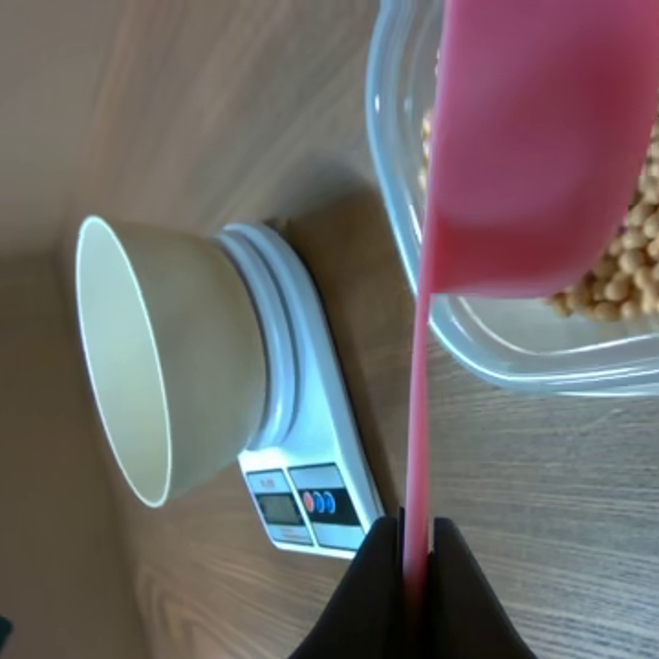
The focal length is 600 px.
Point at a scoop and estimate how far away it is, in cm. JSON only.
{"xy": [546, 94], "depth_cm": 9.5}
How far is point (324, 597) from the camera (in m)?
0.42
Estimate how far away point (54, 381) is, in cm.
100.0
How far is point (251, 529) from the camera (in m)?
0.51
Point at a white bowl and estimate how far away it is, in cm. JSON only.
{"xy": [172, 345], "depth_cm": 27.7}
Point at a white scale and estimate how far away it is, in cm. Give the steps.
Location: (302, 458)
Edge pixels: (232, 225), (331, 554)
Apparent size = sqrt((331 - 232)**2 + (554 - 225)**2) = 344 px
True size ~ 21.2 cm
Depth = focal length * true size / apparent size = 600 * 21.2 / 344 = 37.0 cm
